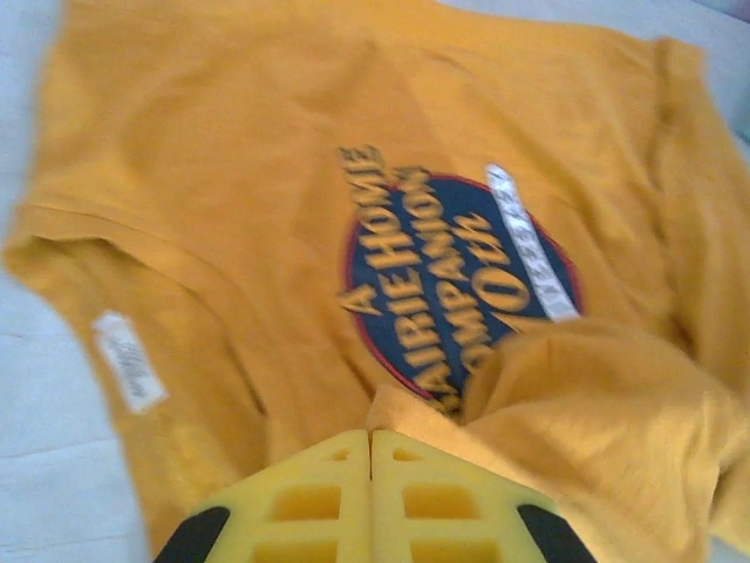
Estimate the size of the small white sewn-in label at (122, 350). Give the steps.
Actual size ≈ 4.9 cm
Edges: (103, 313), (151, 406)
Apparent size = √((151 - 103)² + (406 - 313)²) = 105 px
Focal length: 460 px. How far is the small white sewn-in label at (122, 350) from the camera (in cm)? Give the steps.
Distance = focal length × actual size / apparent size = 460 × 4.9 / 105 = 21.5 cm
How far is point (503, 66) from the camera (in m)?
0.385
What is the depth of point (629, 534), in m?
0.154
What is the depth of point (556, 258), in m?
0.312
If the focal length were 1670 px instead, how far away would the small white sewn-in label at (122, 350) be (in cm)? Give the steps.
Distance = focal length × actual size / apparent size = 1670 × 4.9 / 105 = 77.9 cm
